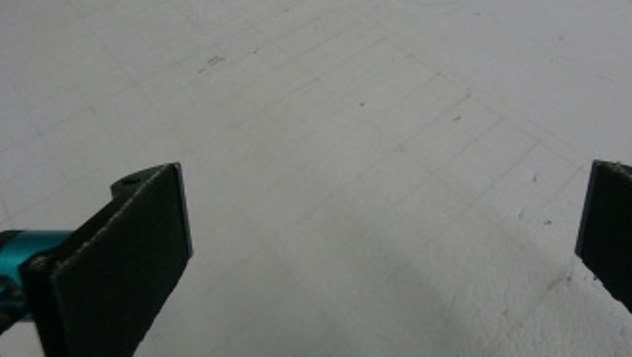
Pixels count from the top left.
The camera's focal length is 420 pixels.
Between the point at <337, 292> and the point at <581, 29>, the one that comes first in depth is the point at <337, 292>.
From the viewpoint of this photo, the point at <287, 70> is 0.213 meters away.
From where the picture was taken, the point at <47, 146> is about 0.194 meters away.
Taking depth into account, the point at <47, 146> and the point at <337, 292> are 0.148 meters apart.
